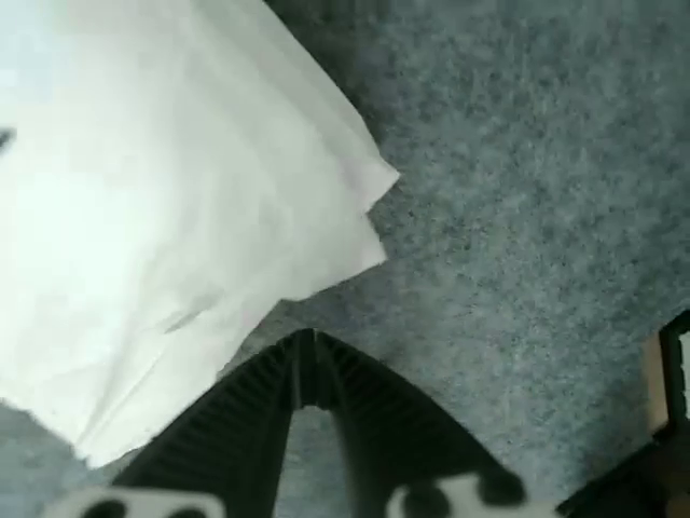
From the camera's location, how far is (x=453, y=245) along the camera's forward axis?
18.3 centimetres

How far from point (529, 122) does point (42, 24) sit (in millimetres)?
151

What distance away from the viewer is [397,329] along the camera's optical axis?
199 mm

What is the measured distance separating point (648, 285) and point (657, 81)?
0.078m

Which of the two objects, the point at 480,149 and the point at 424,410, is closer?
the point at 424,410

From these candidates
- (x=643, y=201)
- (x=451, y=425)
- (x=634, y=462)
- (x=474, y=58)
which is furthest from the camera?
(x=634, y=462)

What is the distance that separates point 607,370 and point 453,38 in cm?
15.3

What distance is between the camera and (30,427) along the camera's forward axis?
0.218m

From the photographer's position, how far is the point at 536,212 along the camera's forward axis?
0.585ft

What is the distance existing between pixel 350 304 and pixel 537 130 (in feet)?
0.303

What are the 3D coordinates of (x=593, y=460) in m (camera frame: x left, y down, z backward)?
(-0.120, 0.095, -0.233)

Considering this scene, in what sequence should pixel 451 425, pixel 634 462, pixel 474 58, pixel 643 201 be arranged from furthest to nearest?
1. pixel 634 462
2. pixel 643 201
3. pixel 474 58
4. pixel 451 425

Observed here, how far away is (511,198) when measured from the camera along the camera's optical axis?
0.176 metres

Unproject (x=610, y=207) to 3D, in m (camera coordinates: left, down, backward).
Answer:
(-0.097, -0.019, -0.178)

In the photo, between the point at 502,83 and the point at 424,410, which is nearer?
the point at 424,410

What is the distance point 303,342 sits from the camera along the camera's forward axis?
12.7cm

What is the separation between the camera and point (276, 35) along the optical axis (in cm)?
14.0

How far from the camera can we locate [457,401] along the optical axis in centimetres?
21.7

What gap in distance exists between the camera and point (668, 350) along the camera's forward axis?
0.676 ft

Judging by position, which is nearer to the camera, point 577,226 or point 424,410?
point 424,410

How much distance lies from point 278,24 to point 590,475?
0.241 meters

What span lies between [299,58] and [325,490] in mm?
196

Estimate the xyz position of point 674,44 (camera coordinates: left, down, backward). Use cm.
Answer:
(-10.5, -6.8, -15.3)
